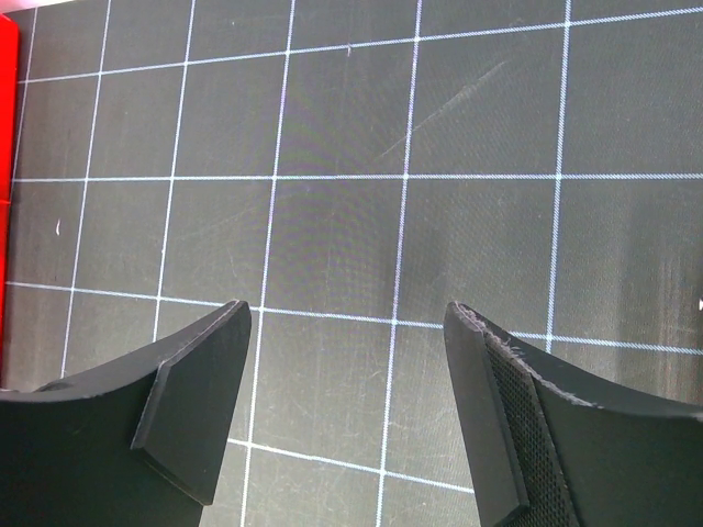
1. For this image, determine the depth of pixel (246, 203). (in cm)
It's roughly 36.1 cm from the lens.
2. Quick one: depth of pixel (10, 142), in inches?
Maybe 17.6 in.
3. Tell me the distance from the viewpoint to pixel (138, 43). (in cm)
I'd say 41.4 cm.
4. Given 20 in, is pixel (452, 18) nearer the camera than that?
yep
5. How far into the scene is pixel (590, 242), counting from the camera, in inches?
That's 11.0 in.
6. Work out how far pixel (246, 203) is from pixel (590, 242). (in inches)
My estimate is 10.2 in.
